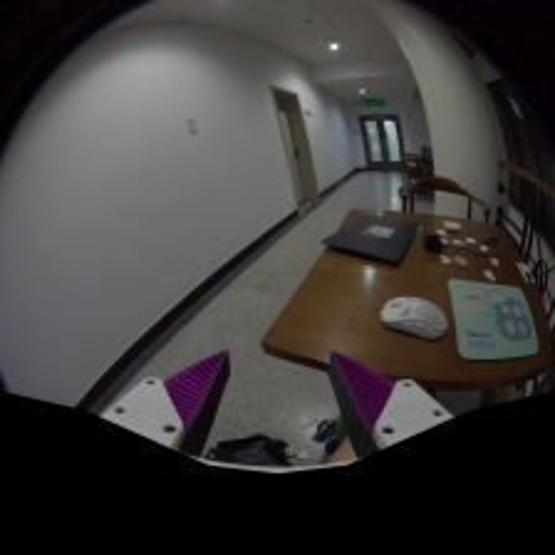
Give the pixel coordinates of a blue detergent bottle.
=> not in the image
Measure how much further back the spot at (152, 194) is relative to the spot at (107, 301). In m, please.
=> 0.182
Can the camera see the mouse right now?
=> yes
Can you see a wooden table?
=> yes
At which pixel can you see a laptop, and how far away, in m?
=> (375, 239), 0.573m
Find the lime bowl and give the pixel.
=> not in the image
